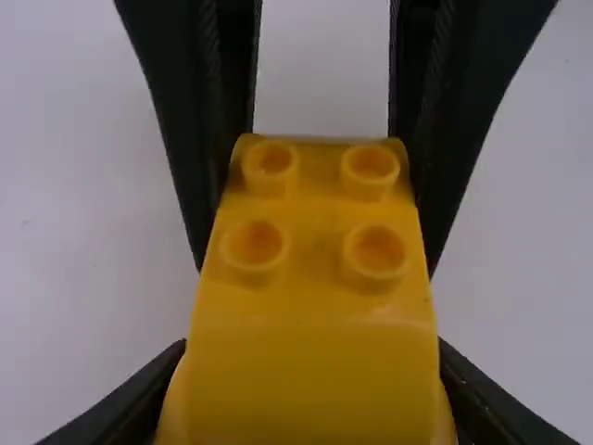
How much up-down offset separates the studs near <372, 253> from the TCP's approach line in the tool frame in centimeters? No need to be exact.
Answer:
up: 4 cm
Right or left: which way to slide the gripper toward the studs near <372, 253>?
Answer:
right
